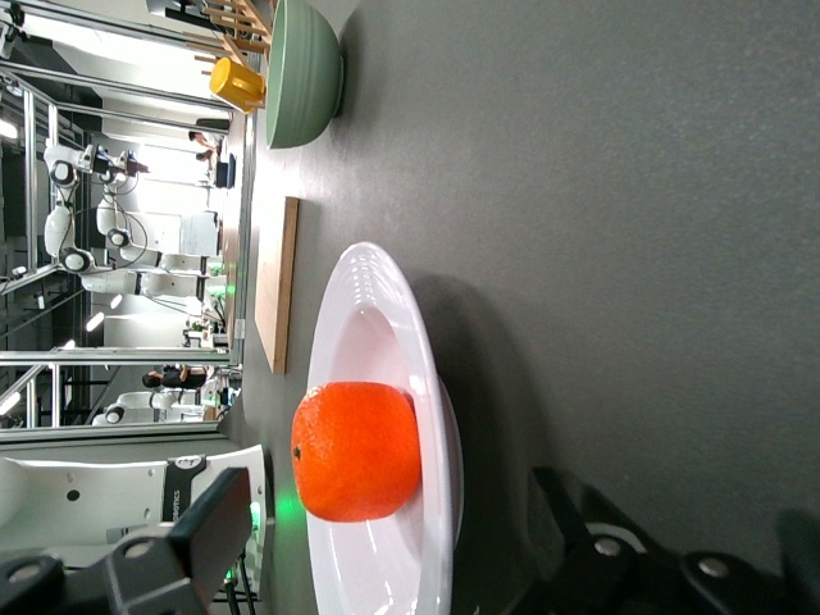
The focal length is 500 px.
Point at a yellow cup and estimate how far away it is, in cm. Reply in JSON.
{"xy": [240, 86], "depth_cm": 84.2}
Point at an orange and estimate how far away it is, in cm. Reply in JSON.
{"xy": [354, 438], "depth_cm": 22.1}
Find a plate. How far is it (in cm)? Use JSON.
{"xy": [386, 566], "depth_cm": 25.6}
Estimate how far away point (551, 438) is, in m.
0.160
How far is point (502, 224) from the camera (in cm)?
19.2
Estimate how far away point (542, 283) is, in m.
0.167
